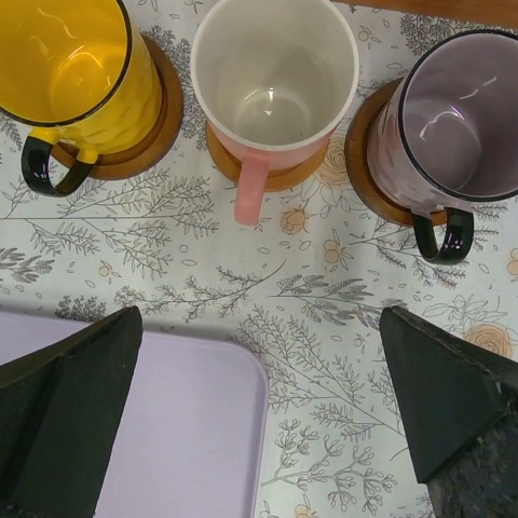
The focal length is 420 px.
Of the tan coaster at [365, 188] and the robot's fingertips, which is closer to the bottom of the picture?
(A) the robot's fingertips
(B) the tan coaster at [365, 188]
A
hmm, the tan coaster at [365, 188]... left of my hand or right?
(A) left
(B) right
B
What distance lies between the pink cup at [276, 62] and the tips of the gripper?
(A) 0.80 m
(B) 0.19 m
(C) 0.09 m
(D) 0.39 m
B
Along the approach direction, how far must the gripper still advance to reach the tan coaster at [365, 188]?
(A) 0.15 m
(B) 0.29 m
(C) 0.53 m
A
